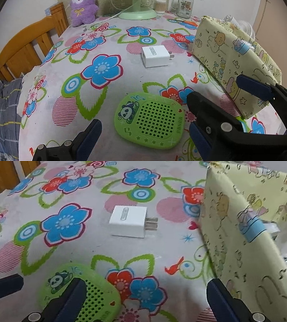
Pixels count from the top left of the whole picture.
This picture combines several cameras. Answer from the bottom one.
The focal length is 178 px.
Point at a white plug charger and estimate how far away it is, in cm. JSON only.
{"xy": [130, 221], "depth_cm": 21.9}
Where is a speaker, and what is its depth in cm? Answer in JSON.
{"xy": [92, 295], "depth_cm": 16.6}
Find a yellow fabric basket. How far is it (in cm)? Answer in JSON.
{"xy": [234, 237], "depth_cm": 13.9}
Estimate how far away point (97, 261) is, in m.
0.206
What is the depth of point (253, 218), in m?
0.113
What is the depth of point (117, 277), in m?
0.191
